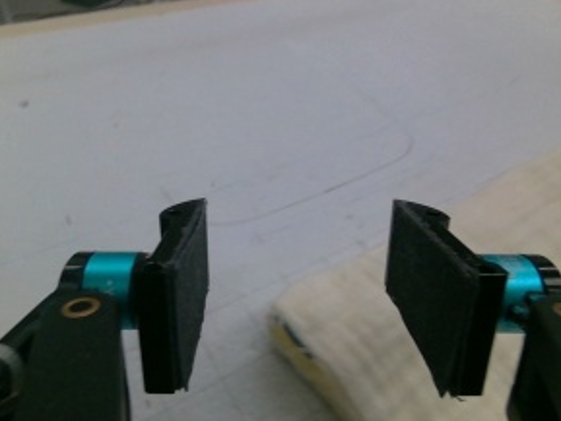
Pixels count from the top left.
I want to know how far point x=418, y=14 is from the camera. Answer in cm. No need to be exact. -> 38
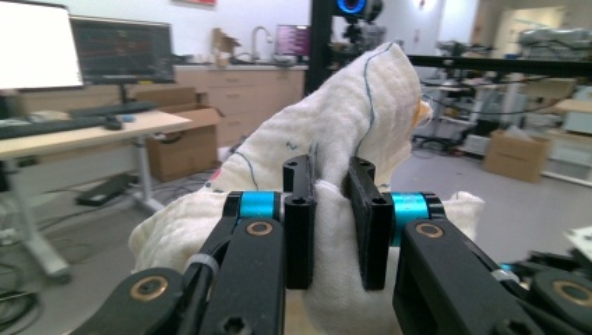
I want to know how far point x=85, y=143 is from the camera. Answer in cm. No need to be exact. -> 122
